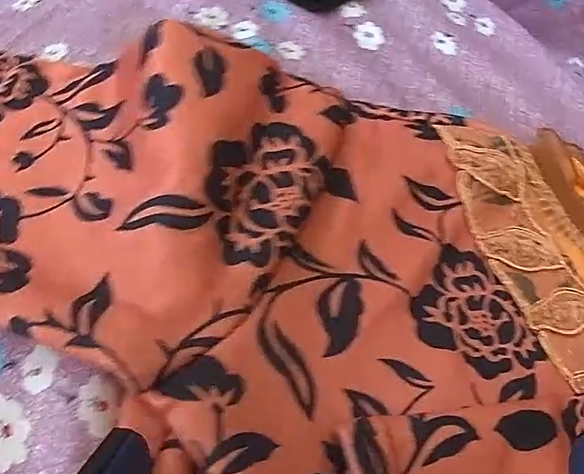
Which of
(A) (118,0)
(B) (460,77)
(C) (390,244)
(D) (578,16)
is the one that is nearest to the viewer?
(C) (390,244)

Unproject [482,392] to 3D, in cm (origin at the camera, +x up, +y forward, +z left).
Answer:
(-6.5, 19.0, -8.0)

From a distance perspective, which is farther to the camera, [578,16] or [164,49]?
[578,16]

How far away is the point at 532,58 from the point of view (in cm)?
38.3

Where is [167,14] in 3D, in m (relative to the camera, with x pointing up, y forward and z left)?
(0.157, 0.316, 0.090)

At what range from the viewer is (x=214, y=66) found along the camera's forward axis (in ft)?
0.75

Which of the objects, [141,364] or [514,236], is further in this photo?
[514,236]

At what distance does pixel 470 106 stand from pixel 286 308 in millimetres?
231

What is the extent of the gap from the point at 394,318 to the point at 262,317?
2.14 inches

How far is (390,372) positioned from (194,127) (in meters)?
0.13

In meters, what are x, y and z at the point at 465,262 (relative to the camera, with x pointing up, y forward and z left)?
(-0.011, 0.224, -0.081)

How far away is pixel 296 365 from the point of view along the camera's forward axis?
0.592ft

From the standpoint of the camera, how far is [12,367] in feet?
0.55

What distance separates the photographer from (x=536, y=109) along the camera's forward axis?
35.5cm

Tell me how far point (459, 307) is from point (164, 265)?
0.418 feet

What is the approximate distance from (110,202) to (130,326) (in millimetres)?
60

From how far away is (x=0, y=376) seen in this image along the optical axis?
165 mm

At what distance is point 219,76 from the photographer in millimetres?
228

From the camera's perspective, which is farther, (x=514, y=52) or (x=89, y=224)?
(x=514, y=52)

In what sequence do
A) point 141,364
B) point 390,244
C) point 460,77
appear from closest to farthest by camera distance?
point 141,364, point 390,244, point 460,77

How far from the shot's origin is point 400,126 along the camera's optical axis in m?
0.27

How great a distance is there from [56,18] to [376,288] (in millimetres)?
283

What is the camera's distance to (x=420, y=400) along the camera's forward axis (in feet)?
0.60
